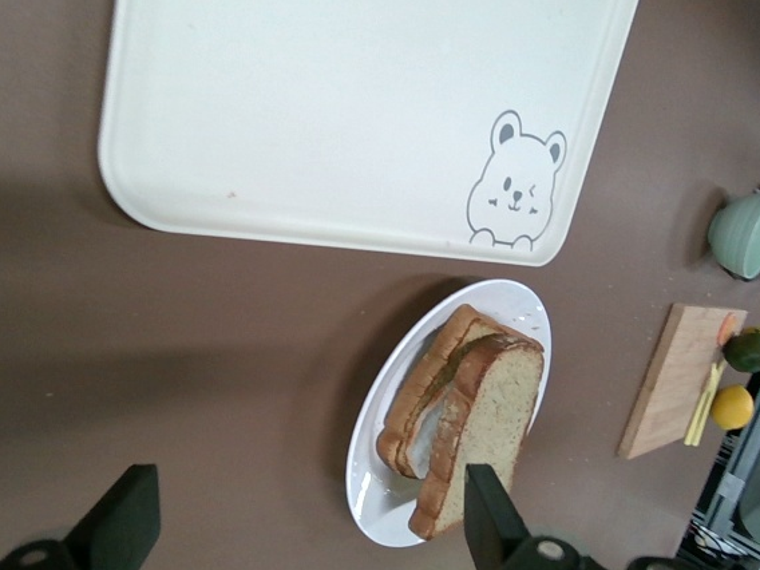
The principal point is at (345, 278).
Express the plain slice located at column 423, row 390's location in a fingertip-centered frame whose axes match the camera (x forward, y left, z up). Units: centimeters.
(19.8, -6.5, -1.6)
